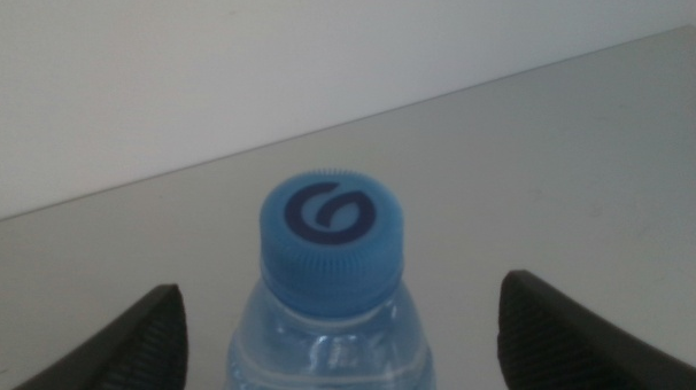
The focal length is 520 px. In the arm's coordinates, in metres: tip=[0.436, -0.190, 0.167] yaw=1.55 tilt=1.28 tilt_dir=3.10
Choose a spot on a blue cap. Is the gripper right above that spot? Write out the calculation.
Blue cap: at (332, 240)
Spot straight below the gripper: below the picture
Gap right in the picture ≈ 0.009 m
Gap up in the picture ≈ 0.168 m
Picture right, in the arm's axes = (cos(yaw), sin(yaw)) = (cos(1.55), sin(1.55)) = (0.021, 1.000)
Picture up, in the arm's axes = (-sin(yaw), cos(yaw)) = (-1.000, 0.021)
Move = gap right * picture right + gap up * picture up = 0.009 * (0.021, 1.000) + 0.168 * (-1.000, 0.021) = (-0.168, 0.013) m
Goal = tip + move = (0.436, -0.190) + (-0.168, 0.013) = (0.268, -0.177) m
Distance to move = sqrt((-0.168)^2 + 0.013^2) = 0.169 m
Lined up (within 0.02 m)? 0.169 >= 0.02, so no
